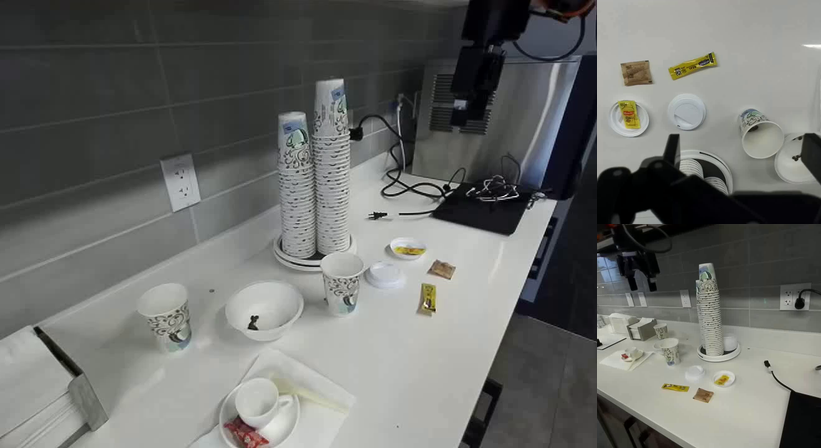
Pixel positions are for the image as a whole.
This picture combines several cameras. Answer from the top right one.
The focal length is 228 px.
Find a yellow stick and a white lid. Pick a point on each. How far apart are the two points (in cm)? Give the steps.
Yellow stick: at (693, 66), depth ~ 51.5 cm
White lid: at (687, 112), depth ~ 53.7 cm
Gap across the image ~ 10.4 cm
Depth gap = 53.7 - 51.5 = 2.2 cm
Total distance = sqrt(gap across the image**2 + depth gap**2) = sqrt(10.4**2 + 2.2**2) = 10.6 cm
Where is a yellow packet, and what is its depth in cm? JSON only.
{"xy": [630, 115], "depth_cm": 53.8}
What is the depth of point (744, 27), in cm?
49.8
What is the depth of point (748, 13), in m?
0.488
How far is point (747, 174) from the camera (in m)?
0.642
